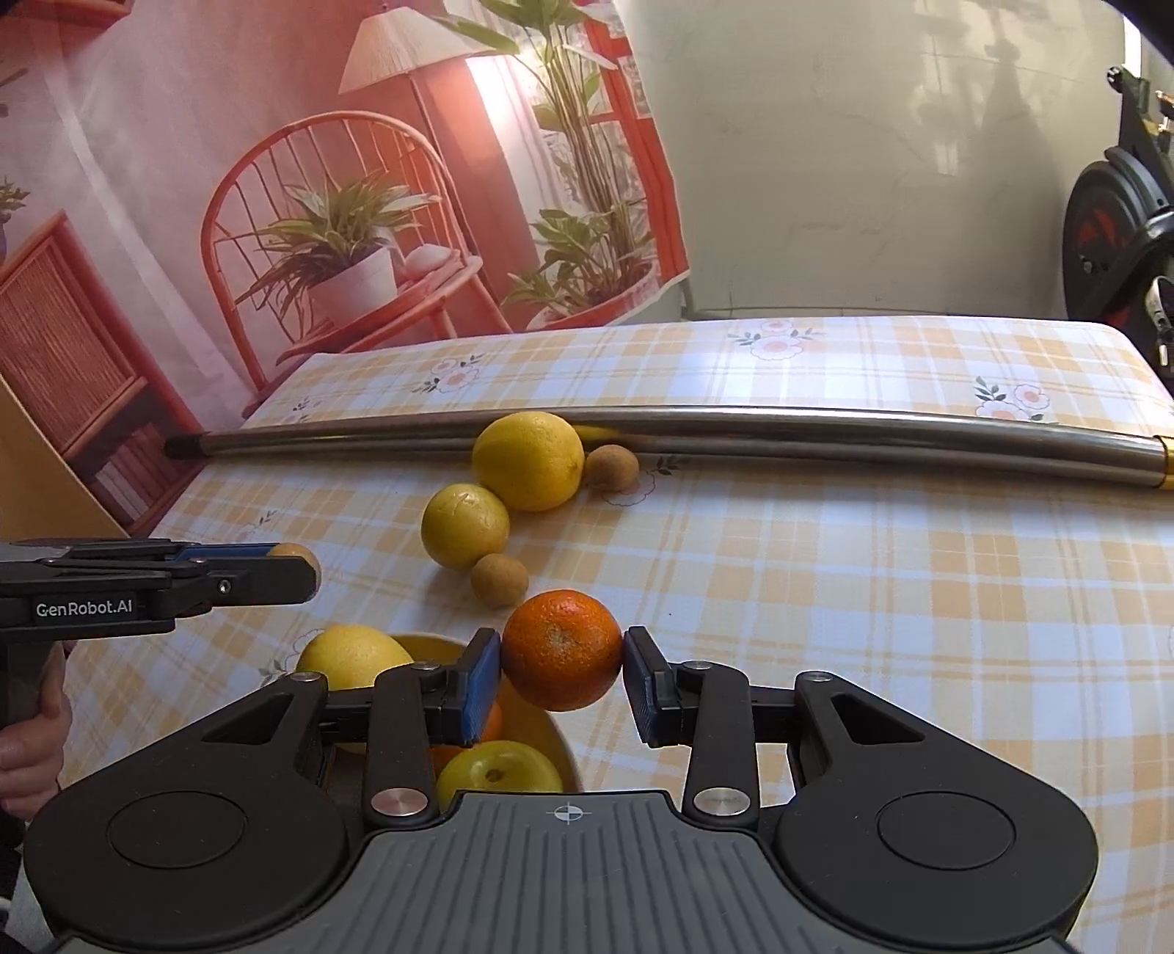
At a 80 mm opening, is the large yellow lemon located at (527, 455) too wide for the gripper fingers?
Nope.
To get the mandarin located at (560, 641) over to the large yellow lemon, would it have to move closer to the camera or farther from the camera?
farther
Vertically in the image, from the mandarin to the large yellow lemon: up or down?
up
